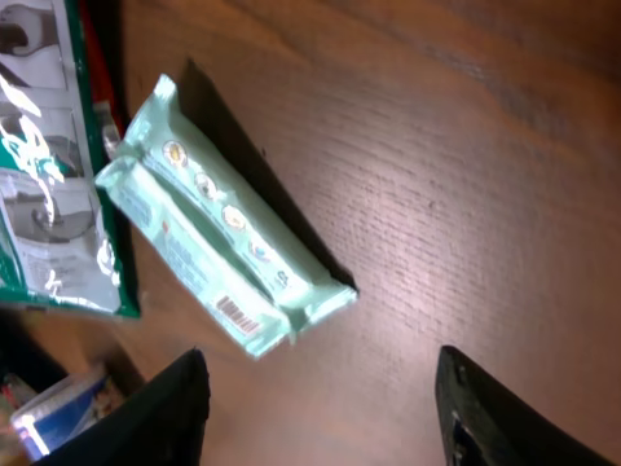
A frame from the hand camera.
Is point [130, 288] nearer the camera than point [207, 99], or is it the reverse? Point [207, 99].
Estimate the distance that separates point [316, 249] and point [351, 66]. 3.2 inches.
How far does the camera sit from point [159, 70]? 8.0 inches.
